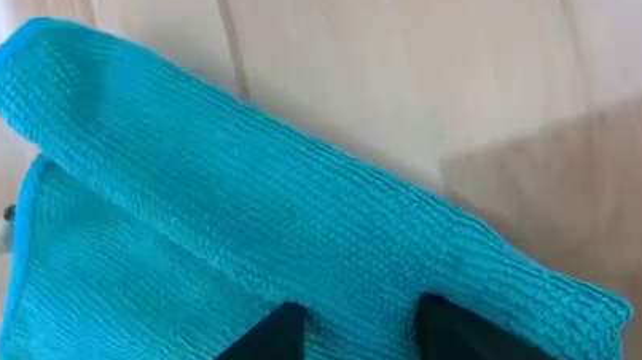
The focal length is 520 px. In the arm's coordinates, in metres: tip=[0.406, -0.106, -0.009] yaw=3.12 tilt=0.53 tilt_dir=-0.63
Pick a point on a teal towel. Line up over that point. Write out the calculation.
Teal towel: pixel (279, 242)
Spot straight below the gripper: (361, 321)
Gap right in the image ≈ -0.012 m
Gap up in the image ≈ 0.017 m
Image right, in the arm's axes = (cos(yaw), sin(yaw)) = (cos(3.12), sin(3.12)) = (-1.000, 0.022)
Image up, in the arm's axes = (-sin(yaw), cos(yaw)) = (-0.022, -1.000)
Move = gap right * image right + gap up * image up = -0.012 * (-1.000, 0.022) + 0.017 * (-0.022, -1.000) = (0.012, -0.017) m
Goal = tip + move = (0.406, -0.106) + (0.012, -0.017) = (0.418, -0.123) m
Length of the move = sqrt(0.012^2 + (-0.017)^2) = 0.021 m
Already lined up (within 0.02 m)? 0.021 >= 0.02, so no
